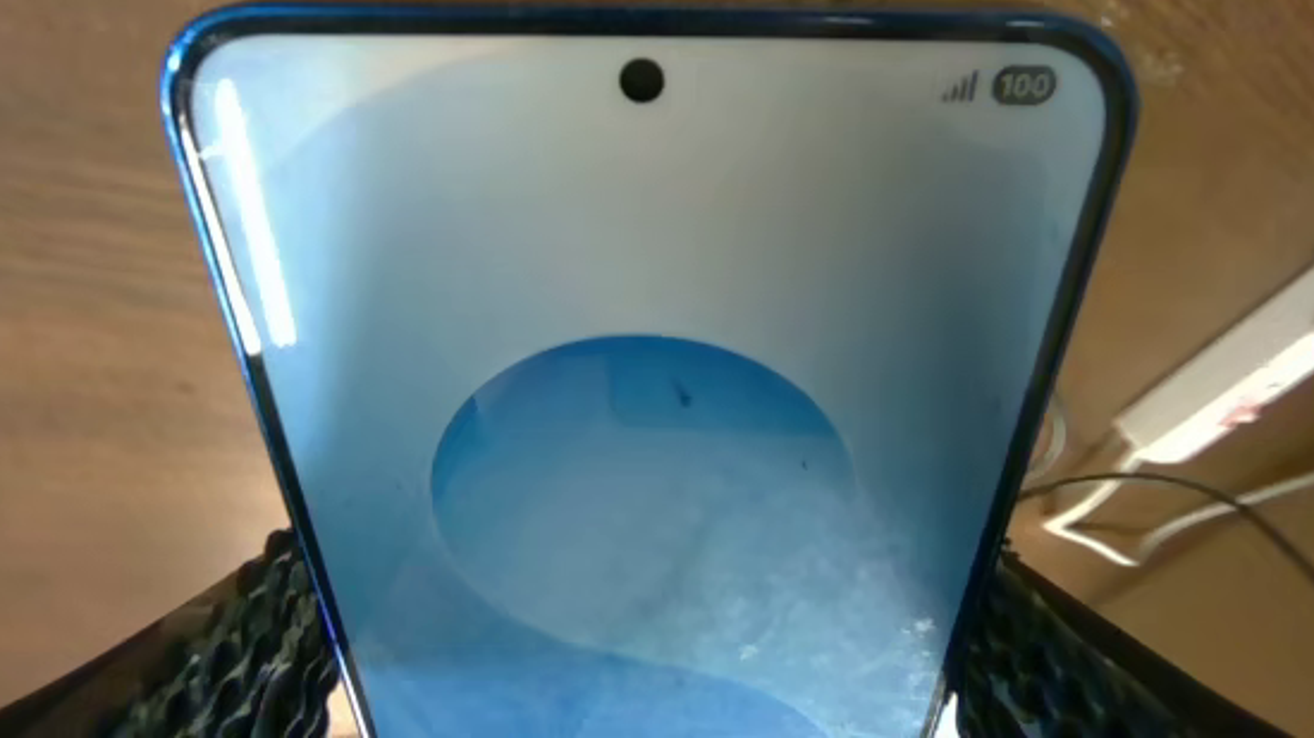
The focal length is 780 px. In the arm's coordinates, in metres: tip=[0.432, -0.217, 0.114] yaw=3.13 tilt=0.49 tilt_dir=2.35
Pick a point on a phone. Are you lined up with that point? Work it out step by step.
Phone: pixel (648, 251)
Spot straight below the gripper: (655, 584)
Offset right in the picture ≈ 0.002 m
Offset up in the picture ≈ 0.046 m
Picture right, in the arm's axes = (cos(yaw), sin(yaw)) = (cos(3.13), sin(3.13)) = (-1.000, 0.012)
Picture up, in the arm's axes = (-sin(yaw), cos(yaw)) = (-0.012, -1.000)
Move = offset right × picture right + offset up × picture up = 0.002 × (-1.000, 0.012) + 0.046 × (-0.012, -1.000) = (-0.003, -0.046) m
Goal = tip + move = (0.432, -0.217) + (-0.003, -0.046) = (0.429, -0.263) m
Length of the move = √((-0.003)² + (-0.046)²) = 0.046 m
Lined up (within 0.02 m)? 0.046 ≥ 0.02, so no
